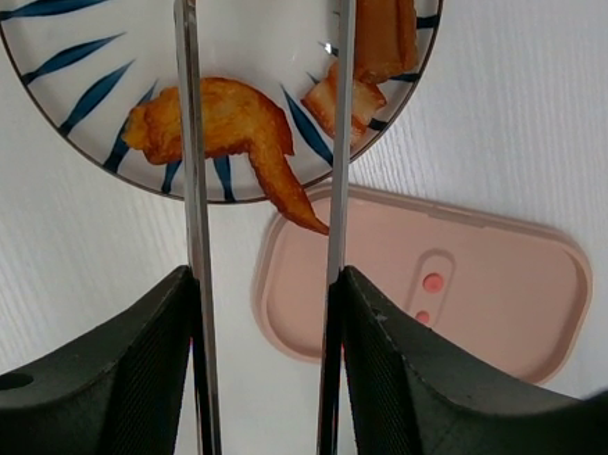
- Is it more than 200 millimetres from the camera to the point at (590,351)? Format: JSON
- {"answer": true}
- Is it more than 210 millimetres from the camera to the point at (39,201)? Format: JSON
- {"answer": true}
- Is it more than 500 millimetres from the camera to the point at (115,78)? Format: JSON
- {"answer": false}
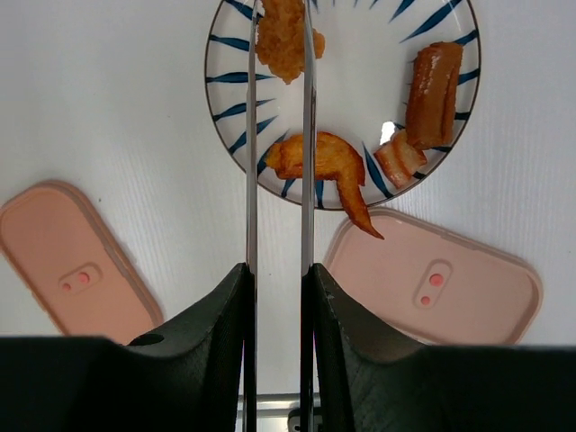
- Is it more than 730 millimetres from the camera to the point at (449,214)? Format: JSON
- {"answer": false}
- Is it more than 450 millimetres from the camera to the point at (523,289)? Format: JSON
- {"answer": false}
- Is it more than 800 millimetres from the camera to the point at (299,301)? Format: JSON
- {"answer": false}
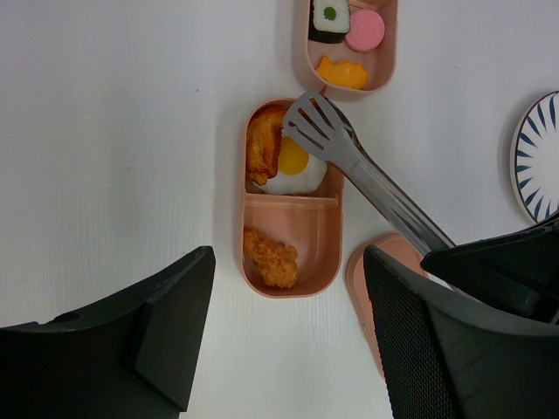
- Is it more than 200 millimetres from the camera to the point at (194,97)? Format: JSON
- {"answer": true}
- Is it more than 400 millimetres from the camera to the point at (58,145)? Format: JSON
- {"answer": false}
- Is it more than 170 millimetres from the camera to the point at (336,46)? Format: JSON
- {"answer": true}
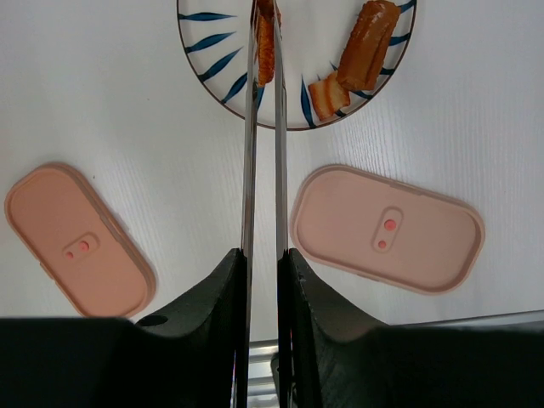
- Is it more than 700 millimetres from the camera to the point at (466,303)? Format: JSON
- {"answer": false}
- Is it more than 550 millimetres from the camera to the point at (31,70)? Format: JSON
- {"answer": false}
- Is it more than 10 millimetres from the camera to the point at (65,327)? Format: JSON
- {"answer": true}
